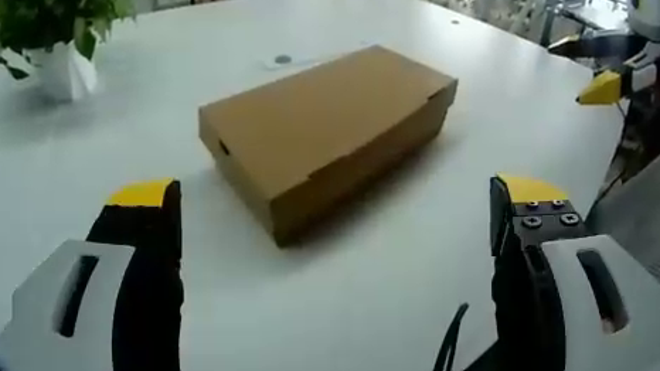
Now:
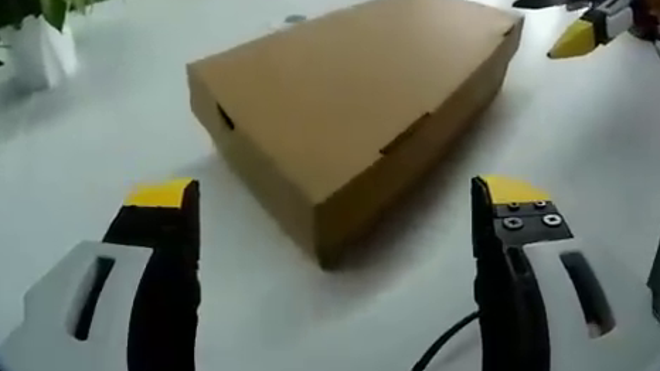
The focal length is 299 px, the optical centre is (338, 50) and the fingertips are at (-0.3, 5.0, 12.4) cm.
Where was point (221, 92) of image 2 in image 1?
[223, 130]
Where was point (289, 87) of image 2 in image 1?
[270, 128]
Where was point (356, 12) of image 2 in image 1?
[331, 67]
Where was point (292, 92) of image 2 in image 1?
[272, 132]
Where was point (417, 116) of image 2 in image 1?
[345, 153]
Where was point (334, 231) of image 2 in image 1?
[284, 220]
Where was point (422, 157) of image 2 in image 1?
[352, 179]
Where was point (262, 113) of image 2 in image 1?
[251, 144]
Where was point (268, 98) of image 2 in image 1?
[255, 135]
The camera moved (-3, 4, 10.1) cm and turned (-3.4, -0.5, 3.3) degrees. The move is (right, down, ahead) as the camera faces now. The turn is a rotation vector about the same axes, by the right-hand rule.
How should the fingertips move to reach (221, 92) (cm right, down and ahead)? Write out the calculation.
Same point in image 1: (223, 130)
Lens distortion: too large to triangulate
Depth: about 17.9 cm
Right of the camera: about -7.4 cm
Down from the camera: about 2.7 cm
Offset = (right, down, depth) - fingertips = (-7.4, 2.7, 17.9) - (-0.3, 5.0, 12.4) = (-7.1, -2.3, 5.5) cm
Is that point where the fingertips would close? no
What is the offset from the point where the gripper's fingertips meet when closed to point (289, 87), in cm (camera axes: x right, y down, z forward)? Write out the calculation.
Same point in image 1: (270, 128)
Lens distortion: too large to triangulate
Depth: about 18.4 cm
Right of the camera = (x - centre x) * depth / focal length = (289 - 338) * 18.4 / 299 = -3.0 cm
Down from the camera = (y - centre y) * depth / focal length = (87 - 50) * 18.4 / 299 = 2.3 cm
Offset = (right, down, depth) - fingertips = (-3.0, 2.3, 18.4) - (-0.3, 5.0, 12.4) = (-2.7, -2.7, 6.0) cm
Is that point where the fingertips would close? no
